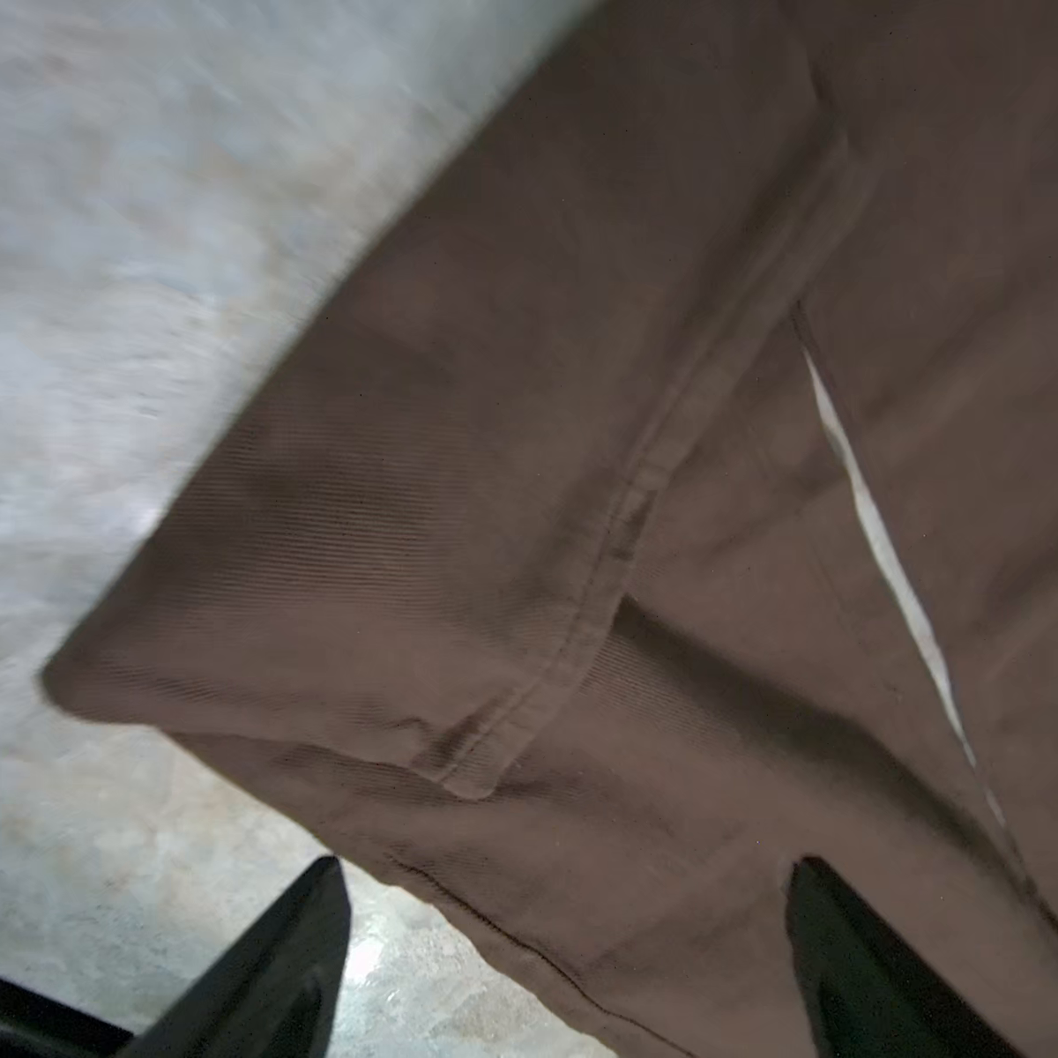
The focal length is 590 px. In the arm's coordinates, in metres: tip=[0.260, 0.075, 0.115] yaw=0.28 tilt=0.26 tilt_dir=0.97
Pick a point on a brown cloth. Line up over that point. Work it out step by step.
Brown cloth: at (506, 607)
Spot straight below the gripper: (500, 628)
Error right in the picture ≈ 0.002 m
Error up in the picture ≈ 0.006 m
Picture right, in the arm's axes = (cos(yaw), sin(yaw)) = (cos(0.28), sin(0.28)) = (0.961, 0.276)
Picture up, in the arm's axes = (-sin(yaw), cos(yaw)) = (-0.276, 0.961)
Move = error right * picture right + error up * picture up = 0.002 * (0.961, 0.276) + 0.006 * (-0.276, 0.961) = (0.000, 0.006) m
Target = tip + move = (0.260, 0.075) + (0.000, 0.006) = (0.260, 0.081) m
Length of the move = sqrt(0.000^2 + 0.006^2) = 0.006 m
Lined up before the move (within 0.02 m)? 0.006 < 0.02, so yes
